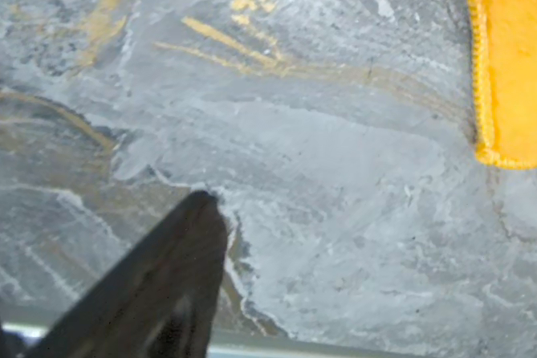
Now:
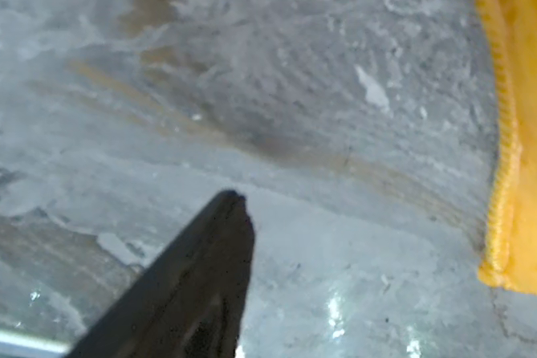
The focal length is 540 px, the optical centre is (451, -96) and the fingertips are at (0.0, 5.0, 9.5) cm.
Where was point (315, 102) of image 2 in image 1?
[345, 23]
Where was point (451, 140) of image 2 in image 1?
[438, 38]
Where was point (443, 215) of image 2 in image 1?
[442, 112]
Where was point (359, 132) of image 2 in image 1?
[376, 43]
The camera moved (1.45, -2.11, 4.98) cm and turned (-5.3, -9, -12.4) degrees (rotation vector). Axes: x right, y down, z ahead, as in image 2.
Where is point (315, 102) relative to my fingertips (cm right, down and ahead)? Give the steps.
Match in image 1: (345, 23)
Lens distortion: small
Without the rotation = (345, 23) rotated by (5.3, 9, 12.4) degrees = (415, -46)
Disparity in y = -46 - 102 = -148 px
Pixels from centre = -46 - (-96) = 50 px
Depth = (focal length * move down - pixels from centre * move ahead) / disparity = (540 * (-2.11) - 50 * 4.98) / (-148) = (-1139.4 - 249) / (-148) = -1388.4 / (-148) = 9.4 cm
Right of the camera ~ -2.4 cm
Down from the camera ~ 3.2 cm
From the fingertips = (right, down, depth) - fingertips = (-2.4, 3.2, 9.4) - (0.0, 5.0, 9.5) = (-2.4, -1.8, -0.1) cm
Is that point where the fingertips would close? maybe
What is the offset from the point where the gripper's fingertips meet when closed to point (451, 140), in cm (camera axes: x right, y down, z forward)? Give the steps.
Match in image 1: (438, 38)
Lens distortion: small
Without the rotation = (438, 38) rotated by (5.3, 9, 12.4) degrees = (499, -10)
Disparity in y = -10 - 140 = -150 px
Pixels from centre = -10 - (-96) = 86 px
Depth = (focal length * move down - pixels from centre * move ahead) / disparity = (540 * (-2.11) - 86 * 4.98) / (-150) = (-1139.4 - 428.28) / (-150) = -1567.68 / (-150) = 10.5 cm
Right of the camera ~ 0.0 cm
Down from the camera ~ 4.3 cm
From the fingertips = (right, down, depth) - fingertips = (0.0, 4.3, 10.5) - (0.0, 5.0, 9.5) = (0.0, -0.7, 1.0) cm
Is that point where the fingertips would close? maybe
